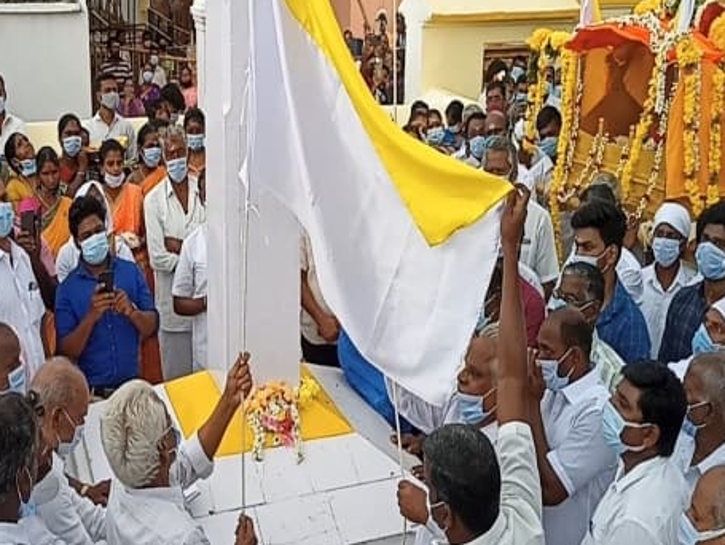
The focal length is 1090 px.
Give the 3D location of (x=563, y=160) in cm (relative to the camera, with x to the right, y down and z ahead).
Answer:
(134, -75, 730)

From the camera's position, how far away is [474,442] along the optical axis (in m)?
2.48

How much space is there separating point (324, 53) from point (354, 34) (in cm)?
1276

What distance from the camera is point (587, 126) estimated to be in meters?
7.58

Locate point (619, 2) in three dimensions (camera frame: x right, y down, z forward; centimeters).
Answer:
(265, -279, 1132)

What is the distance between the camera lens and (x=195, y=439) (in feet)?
10.8

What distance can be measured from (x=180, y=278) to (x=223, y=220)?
0.96 meters

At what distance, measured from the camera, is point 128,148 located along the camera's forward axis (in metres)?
7.88

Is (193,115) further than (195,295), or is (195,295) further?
(193,115)

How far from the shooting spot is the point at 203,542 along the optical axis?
9.48 ft

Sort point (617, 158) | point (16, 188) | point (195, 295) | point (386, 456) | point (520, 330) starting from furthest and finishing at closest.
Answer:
point (617, 158) > point (16, 188) > point (195, 295) > point (386, 456) > point (520, 330)

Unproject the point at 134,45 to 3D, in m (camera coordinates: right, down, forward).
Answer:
(-4.22, -4.20, 19.86)

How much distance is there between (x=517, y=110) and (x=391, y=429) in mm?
5076

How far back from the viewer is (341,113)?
127 inches

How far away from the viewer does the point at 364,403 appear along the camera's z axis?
15.0ft

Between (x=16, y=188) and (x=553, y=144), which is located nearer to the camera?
(x=16, y=188)

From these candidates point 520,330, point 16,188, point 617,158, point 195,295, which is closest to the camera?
point 520,330

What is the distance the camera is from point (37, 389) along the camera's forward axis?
122 inches

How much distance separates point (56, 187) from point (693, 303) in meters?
3.40

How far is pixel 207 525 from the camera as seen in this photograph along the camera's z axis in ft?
12.2

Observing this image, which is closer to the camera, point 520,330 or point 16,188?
point 520,330

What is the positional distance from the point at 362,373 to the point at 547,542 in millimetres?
1409

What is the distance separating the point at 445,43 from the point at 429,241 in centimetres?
775
